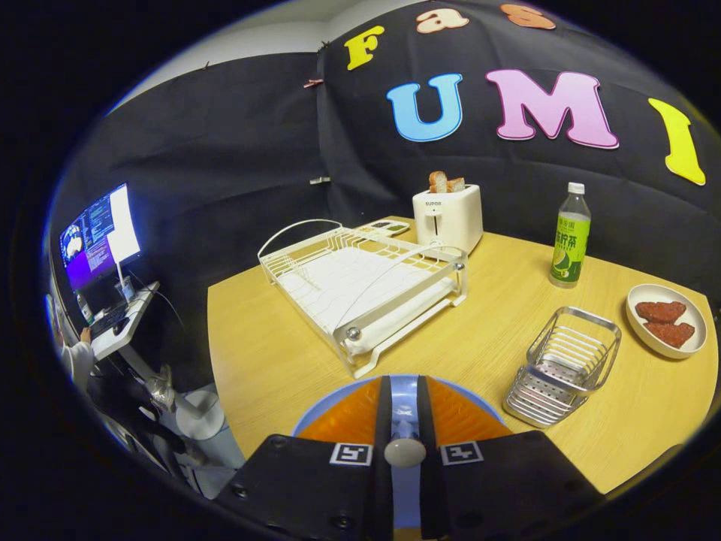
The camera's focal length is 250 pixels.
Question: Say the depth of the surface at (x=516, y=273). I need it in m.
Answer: That's 0.417 m.

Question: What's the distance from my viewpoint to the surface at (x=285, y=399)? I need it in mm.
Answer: Roughly 264 mm.

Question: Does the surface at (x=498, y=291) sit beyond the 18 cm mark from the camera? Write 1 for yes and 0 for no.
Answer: 1

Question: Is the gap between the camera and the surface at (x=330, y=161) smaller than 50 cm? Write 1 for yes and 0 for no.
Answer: 0

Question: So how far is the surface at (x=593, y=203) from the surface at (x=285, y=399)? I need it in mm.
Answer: I get 794 mm.

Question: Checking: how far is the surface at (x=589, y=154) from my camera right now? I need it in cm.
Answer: Somewhere near 33.6 cm.

